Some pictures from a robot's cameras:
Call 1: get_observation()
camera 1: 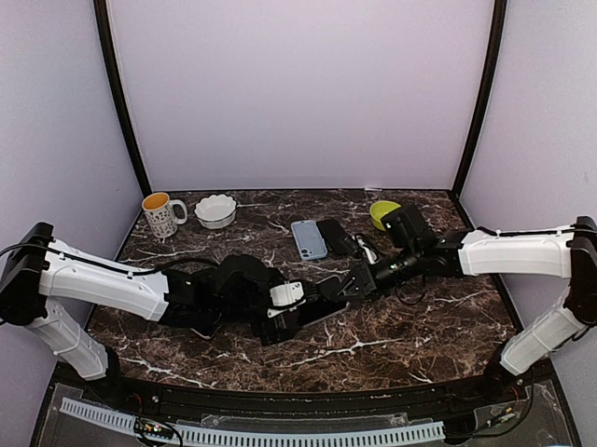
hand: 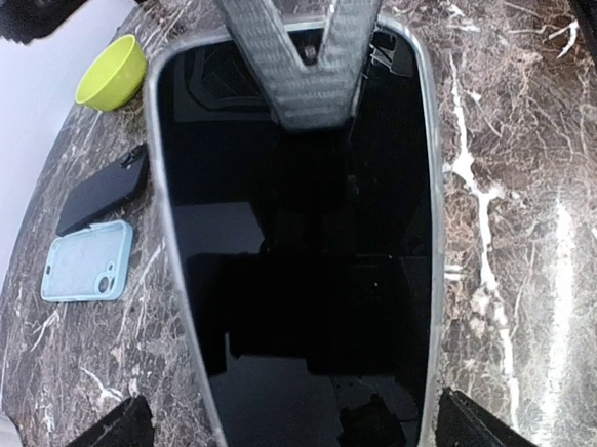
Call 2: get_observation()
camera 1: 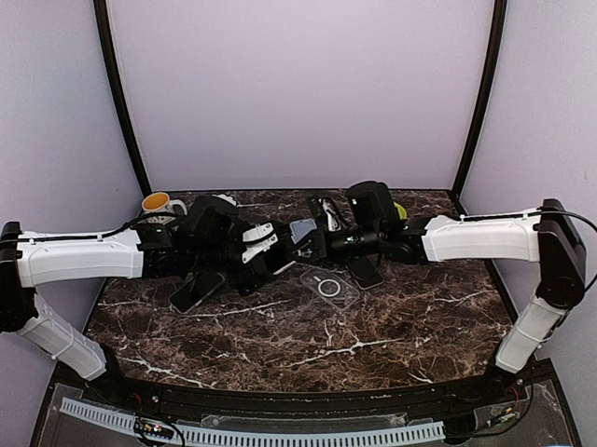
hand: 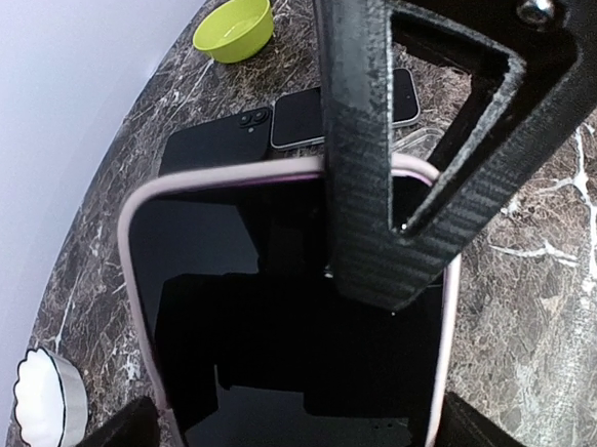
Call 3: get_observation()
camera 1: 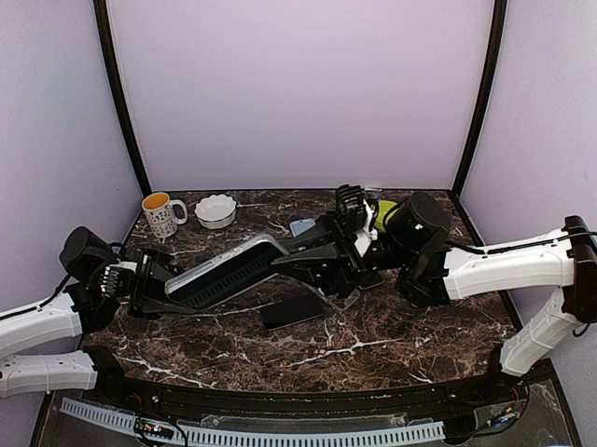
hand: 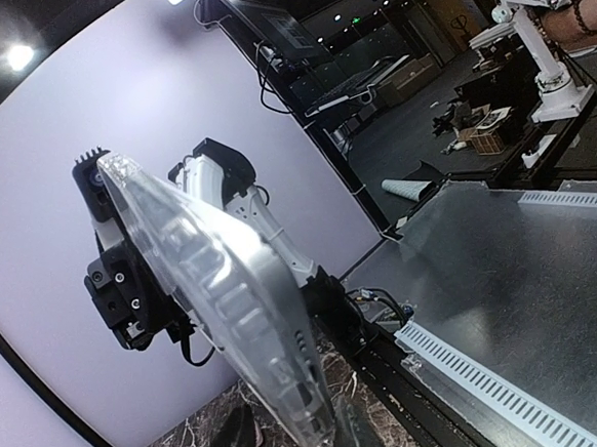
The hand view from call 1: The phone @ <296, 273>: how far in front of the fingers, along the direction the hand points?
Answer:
0.017 metres
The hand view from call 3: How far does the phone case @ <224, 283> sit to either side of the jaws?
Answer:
left: 0.014 metres
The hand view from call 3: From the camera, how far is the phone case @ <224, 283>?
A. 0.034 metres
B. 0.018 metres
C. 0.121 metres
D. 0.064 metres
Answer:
D. 0.064 metres
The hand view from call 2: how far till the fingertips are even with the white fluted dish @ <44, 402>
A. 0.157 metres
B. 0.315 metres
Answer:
A. 0.157 metres
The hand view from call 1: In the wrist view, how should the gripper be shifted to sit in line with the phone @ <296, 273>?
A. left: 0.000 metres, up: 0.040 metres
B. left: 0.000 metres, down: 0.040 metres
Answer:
A. left: 0.000 metres, up: 0.040 metres
